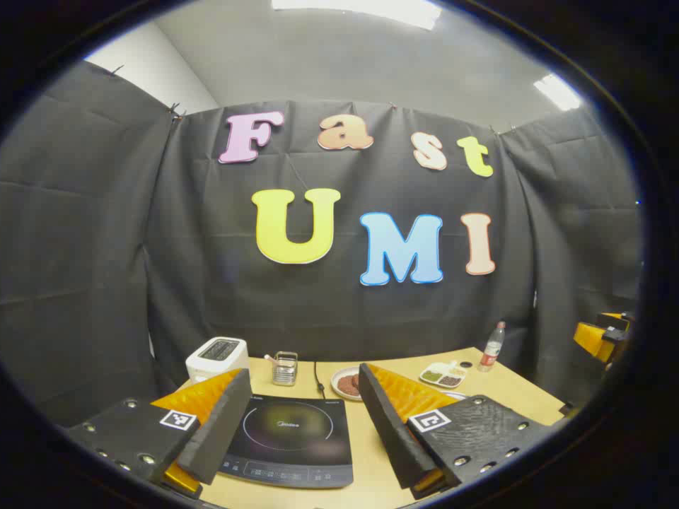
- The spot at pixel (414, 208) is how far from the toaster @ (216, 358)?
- around 39.8 inches
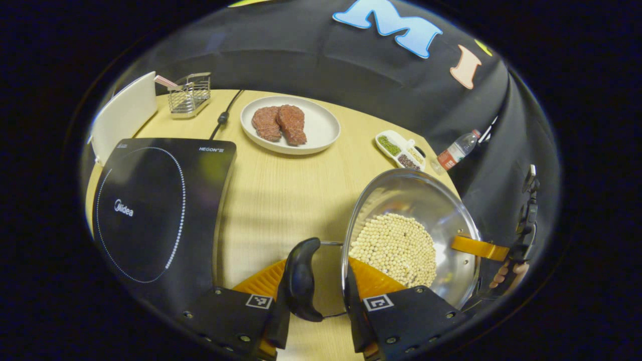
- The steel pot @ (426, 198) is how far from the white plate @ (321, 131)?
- around 10.8 inches
